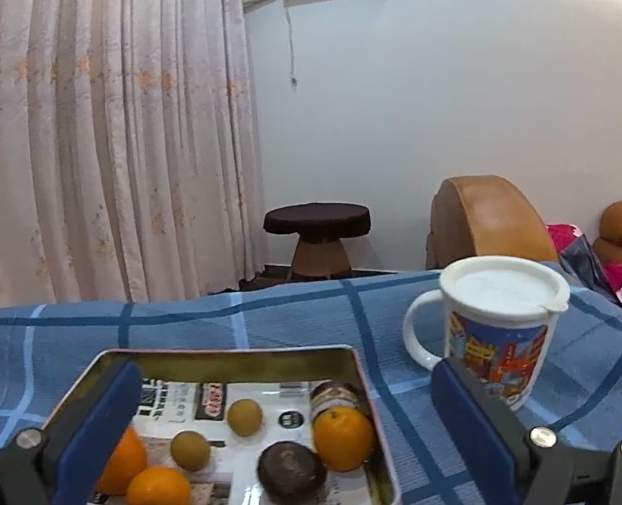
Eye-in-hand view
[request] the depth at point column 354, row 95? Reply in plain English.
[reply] The distance from the camera to point column 354, row 95 is 226.5 cm.
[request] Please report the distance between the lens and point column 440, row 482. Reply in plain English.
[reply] From where the picture was taken, point column 440, row 482 is about 17.7 cm away.
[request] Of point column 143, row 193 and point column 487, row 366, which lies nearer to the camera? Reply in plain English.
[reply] Of point column 143, row 193 and point column 487, row 366, the lower depth value goes to point column 487, row 366.
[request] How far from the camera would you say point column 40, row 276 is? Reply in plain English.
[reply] In this image, the depth of point column 40, row 276 is roughly 99.8 cm.
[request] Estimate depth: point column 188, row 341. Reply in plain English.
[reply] From where the picture was taken, point column 188, row 341 is about 28.8 cm away.
